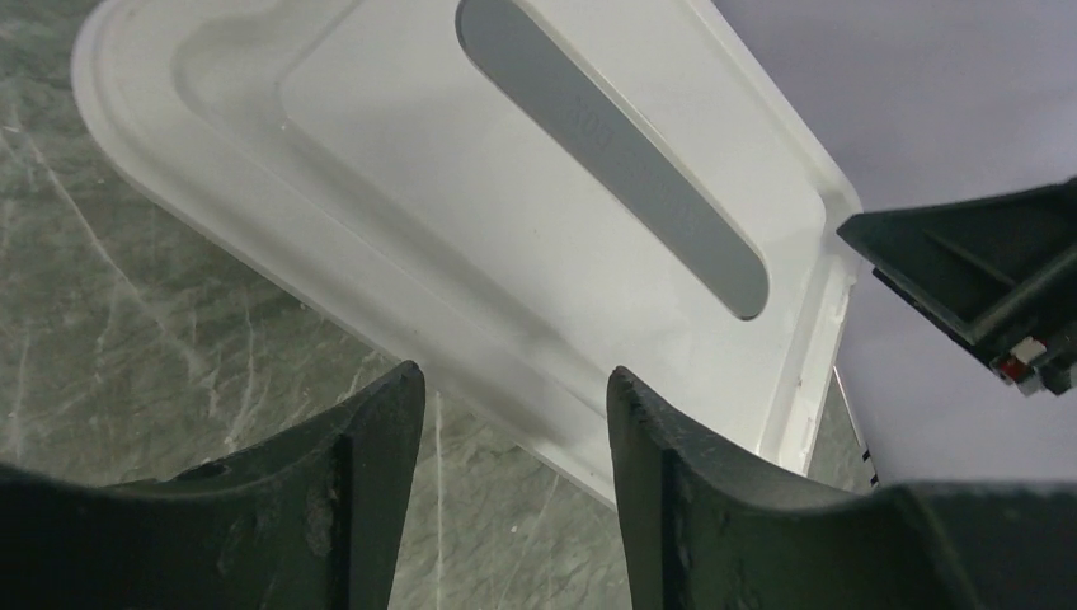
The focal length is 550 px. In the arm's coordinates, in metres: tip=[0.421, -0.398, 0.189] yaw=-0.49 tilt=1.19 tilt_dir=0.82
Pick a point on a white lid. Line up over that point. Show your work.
White lid: at (304, 120)
Spot straight below the gripper: (485, 377)
Gap right in the image ≈ -0.058 m
Gap up in the image ≈ 0.066 m
Image right, in the arm's axes = (cos(yaw), sin(yaw)) = (cos(-0.49), sin(-0.49)) = (0.882, -0.471)
Image up, in the arm's axes = (-sin(yaw), cos(yaw)) = (0.471, 0.882)
Move = gap right * image right + gap up * image up = -0.058 * (0.882, -0.471) + 0.066 * (0.471, 0.882) = (-0.020, 0.086) m
Goal = tip + move = (0.421, -0.398) + (-0.020, 0.086) = (0.401, -0.312) m
Distance to move = sqrt((-0.020)^2 + 0.086^2) = 0.088 m
Lined up before the move (within 0.02 m)? 0.088 >= 0.02, so no
